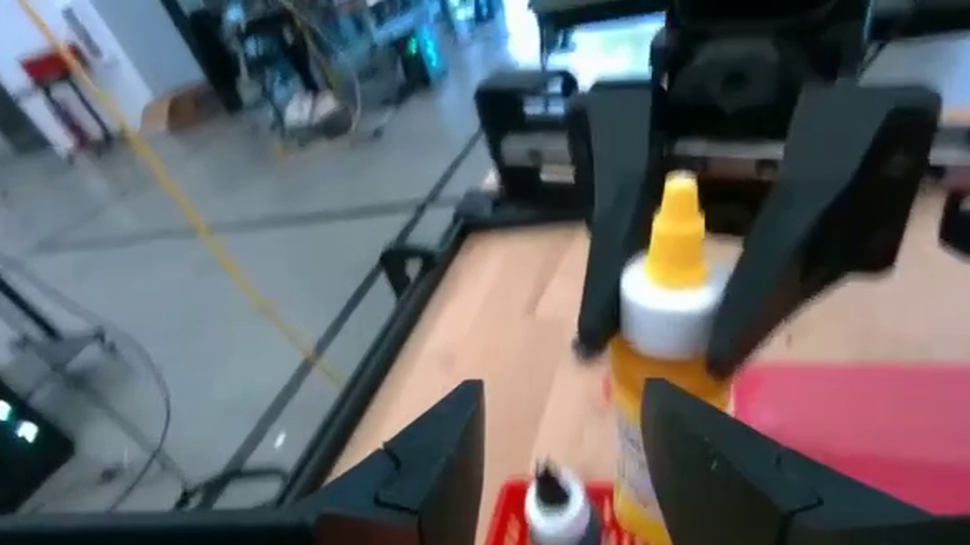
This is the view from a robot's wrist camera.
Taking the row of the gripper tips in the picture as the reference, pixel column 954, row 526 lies below it.
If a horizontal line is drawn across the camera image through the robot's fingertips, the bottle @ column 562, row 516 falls below it.
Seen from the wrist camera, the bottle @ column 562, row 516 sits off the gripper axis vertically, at 10.7 centimeters down.
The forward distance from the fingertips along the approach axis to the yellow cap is 1.7 centimeters.
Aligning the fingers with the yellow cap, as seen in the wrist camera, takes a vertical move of 2.2 centimeters up.
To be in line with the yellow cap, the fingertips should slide 2.7 centimeters right.
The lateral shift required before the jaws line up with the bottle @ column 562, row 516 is 1.2 centimeters right.
